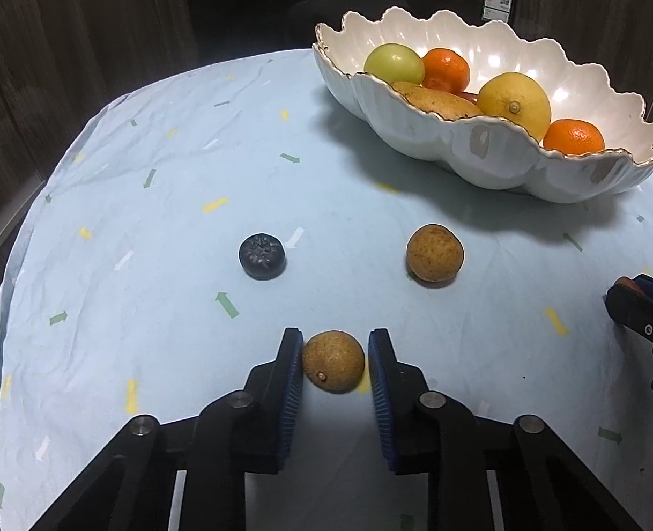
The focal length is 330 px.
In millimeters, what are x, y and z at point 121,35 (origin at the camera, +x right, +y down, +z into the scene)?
(-361, -394, 386)

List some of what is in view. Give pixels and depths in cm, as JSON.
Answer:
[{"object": "dark blueberry", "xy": [262, 256], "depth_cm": 14.5}, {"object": "small brown round fruit", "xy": [333, 361], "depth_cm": 10.8}, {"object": "cloth", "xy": [168, 190], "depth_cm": 19.0}]

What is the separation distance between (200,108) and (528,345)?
0.302 m

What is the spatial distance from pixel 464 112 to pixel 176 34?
24.94 inches

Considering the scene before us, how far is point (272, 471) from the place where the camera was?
68mm

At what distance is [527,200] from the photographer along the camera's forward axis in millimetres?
178

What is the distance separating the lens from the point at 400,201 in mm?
178

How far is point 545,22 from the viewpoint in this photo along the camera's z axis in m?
0.317

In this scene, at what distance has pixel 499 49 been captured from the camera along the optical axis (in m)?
0.259

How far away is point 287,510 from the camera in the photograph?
8.9cm

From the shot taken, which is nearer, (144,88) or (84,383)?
(84,383)

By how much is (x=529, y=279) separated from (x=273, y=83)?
0.281m

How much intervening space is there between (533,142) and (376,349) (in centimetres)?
10.2

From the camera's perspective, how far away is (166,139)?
22.9 cm

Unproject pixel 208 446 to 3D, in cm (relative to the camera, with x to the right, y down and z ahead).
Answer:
(-2.6, 4.0, 6.2)

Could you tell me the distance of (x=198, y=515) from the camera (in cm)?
4.4

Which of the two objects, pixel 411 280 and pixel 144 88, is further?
pixel 144 88

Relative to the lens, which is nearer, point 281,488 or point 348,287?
point 281,488
